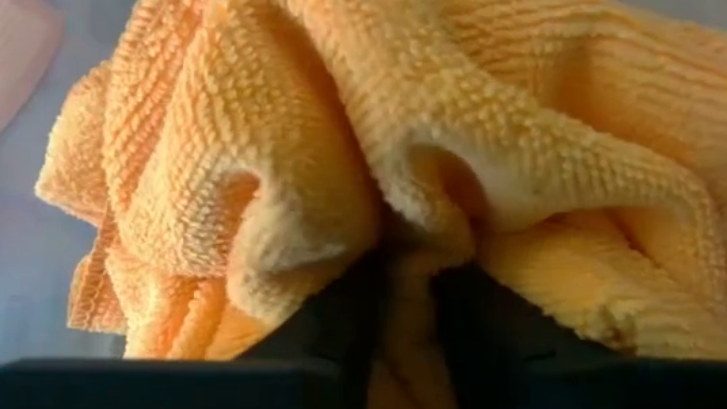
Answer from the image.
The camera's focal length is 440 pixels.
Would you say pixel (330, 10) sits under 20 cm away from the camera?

yes

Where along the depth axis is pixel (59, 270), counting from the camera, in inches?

6.0

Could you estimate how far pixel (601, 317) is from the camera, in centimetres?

6.7

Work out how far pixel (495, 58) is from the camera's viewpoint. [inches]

3.3

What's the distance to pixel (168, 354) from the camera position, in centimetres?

9.1

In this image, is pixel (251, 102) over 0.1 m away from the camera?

no

